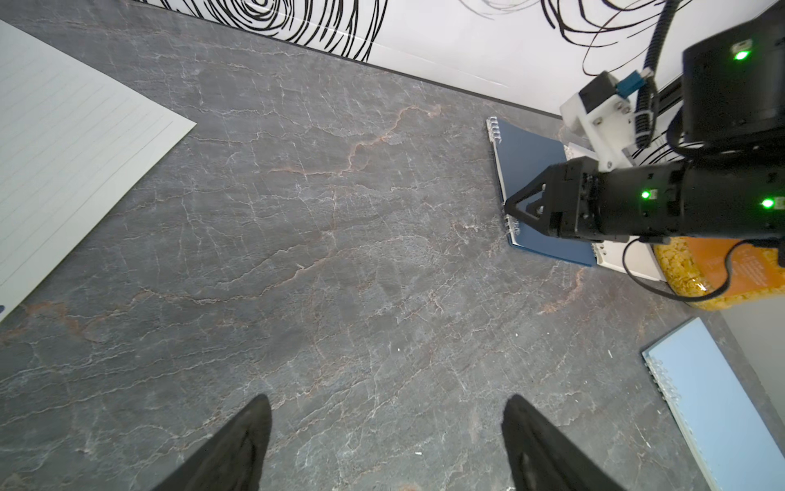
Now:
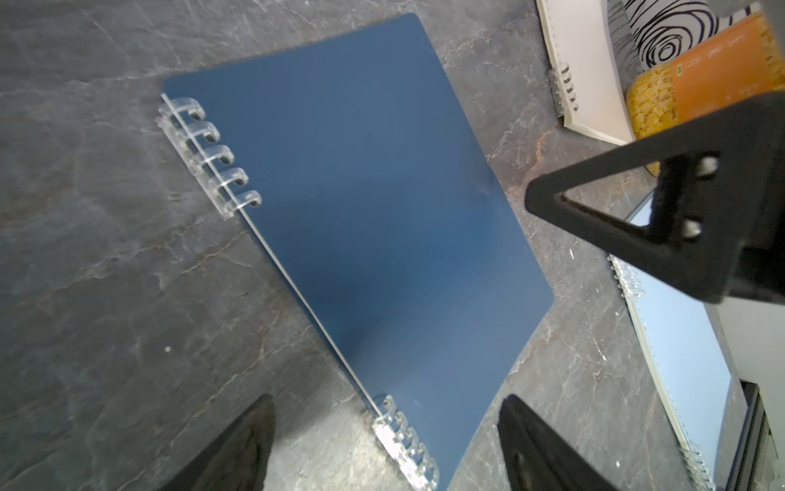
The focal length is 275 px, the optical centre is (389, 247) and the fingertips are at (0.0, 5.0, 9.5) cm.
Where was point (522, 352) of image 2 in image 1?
[571, 412]
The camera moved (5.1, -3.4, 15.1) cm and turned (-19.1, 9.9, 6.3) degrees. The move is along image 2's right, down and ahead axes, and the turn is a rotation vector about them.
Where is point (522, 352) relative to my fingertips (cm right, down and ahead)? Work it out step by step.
Same point in image 1: (571, 412)
Lens distortion: small, but non-square pixels can throw off triangulation
Depth ≈ 18.9 cm
Right of the camera ≈ 9.2 cm
Down from the camera ≈ 6.7 cm
Offset = (right, down, depth) − fingertips = (9.2, 6.7, 18.9) − (0.0, 5.0, 9.5) = (9.2, 1.7, 9.4) cm
If I closed now, would that point be between the fingertips? no
